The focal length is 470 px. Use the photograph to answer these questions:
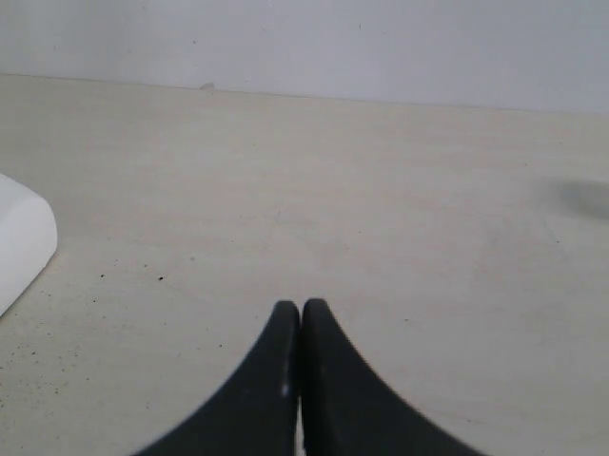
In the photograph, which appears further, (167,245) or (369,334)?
(167,245)

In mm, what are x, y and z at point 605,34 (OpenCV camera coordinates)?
(368, -213, 575)

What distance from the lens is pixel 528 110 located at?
25.64 inches

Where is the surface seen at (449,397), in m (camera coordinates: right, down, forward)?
(0.090, 0.116, 0.291)

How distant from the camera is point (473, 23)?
1.929 ft

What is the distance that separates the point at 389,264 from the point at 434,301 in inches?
1.95

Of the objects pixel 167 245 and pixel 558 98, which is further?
pixel 558 98

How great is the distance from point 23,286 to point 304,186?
26.4 cm

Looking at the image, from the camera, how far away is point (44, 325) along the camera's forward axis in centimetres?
33.2

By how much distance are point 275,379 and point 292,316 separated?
1.03 inches

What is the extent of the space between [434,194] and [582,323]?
0.598ft

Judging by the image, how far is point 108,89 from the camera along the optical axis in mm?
699

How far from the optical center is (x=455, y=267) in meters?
0.390

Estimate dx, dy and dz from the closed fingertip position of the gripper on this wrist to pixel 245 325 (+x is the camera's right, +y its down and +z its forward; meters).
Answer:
(-0.041, 0.051, 0.214)

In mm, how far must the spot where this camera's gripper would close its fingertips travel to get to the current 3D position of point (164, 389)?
208

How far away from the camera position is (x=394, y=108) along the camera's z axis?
2.177 ft

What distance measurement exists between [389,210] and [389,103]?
27.0 cm

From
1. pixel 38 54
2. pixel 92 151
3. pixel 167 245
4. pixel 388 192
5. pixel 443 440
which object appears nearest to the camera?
pixel 443 440

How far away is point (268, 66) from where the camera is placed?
662 mm

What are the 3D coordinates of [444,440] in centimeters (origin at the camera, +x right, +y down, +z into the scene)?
(1.9, 3.1, 6.2)

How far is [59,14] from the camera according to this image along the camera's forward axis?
2.171ft

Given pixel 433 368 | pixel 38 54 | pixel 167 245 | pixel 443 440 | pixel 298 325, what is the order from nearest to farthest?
pixel 443 440 < pixel 298 325 < pixel 433 368 < pixel 167 245 < pixel 38 54

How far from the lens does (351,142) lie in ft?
1.880

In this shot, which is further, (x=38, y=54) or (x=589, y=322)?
(x=38, y=54)

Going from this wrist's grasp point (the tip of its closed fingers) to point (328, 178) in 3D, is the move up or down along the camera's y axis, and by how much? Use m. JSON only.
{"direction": "up", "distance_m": 0.066}

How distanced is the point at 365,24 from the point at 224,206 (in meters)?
0.322

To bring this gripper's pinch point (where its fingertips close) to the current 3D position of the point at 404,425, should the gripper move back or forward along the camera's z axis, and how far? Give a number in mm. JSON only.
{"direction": "back", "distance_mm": 54}
